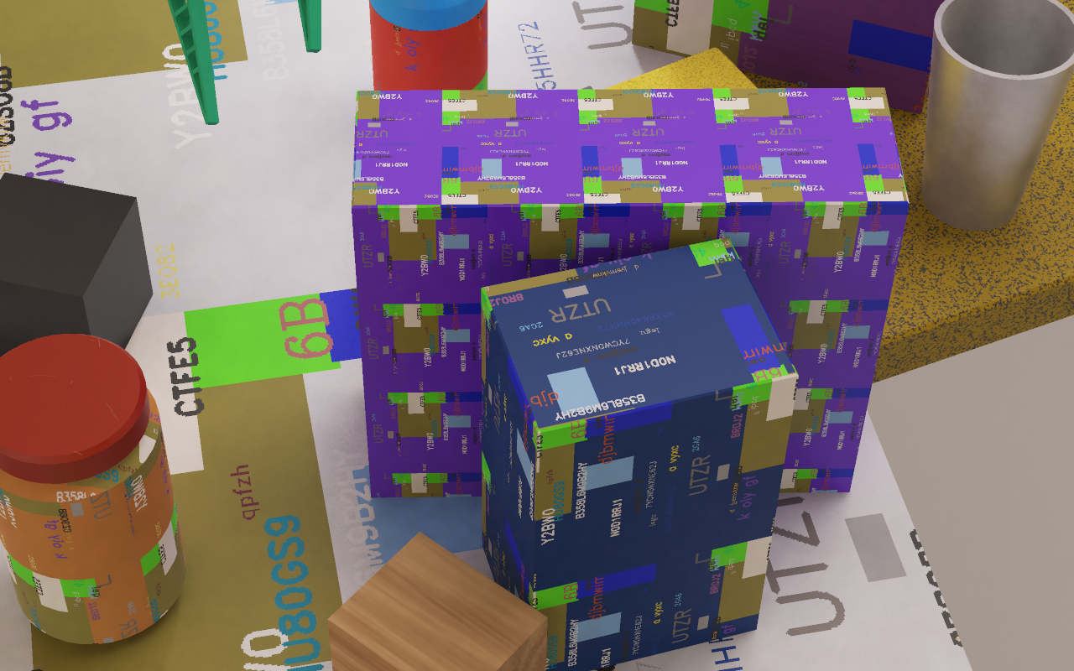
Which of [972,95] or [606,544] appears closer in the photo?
[606,544]

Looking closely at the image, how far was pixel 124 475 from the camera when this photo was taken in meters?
0.751

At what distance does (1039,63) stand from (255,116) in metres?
0.372

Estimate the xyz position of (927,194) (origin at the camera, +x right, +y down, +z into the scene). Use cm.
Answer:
(18.3, -6.6, 98.2)

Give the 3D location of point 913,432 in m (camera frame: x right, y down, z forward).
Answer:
(0.380, 0.098, 2.117)

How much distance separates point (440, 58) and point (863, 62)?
209mm

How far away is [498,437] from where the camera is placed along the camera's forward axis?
76.5 cm

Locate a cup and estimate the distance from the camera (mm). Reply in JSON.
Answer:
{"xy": [990, 108], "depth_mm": 914}

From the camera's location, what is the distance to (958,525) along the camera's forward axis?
2039 mm

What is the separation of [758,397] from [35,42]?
0.503m

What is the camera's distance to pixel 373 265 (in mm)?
764

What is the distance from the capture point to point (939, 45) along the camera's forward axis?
0.915m

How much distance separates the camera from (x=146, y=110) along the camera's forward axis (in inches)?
40.35

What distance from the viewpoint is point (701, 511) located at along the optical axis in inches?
29.72

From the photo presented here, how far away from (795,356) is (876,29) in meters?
0.257

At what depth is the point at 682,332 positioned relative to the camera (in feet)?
2.376

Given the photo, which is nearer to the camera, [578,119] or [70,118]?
[578,119]

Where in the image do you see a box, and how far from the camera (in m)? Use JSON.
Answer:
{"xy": [605, 200], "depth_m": 0.746}

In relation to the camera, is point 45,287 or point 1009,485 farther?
point 1009,485
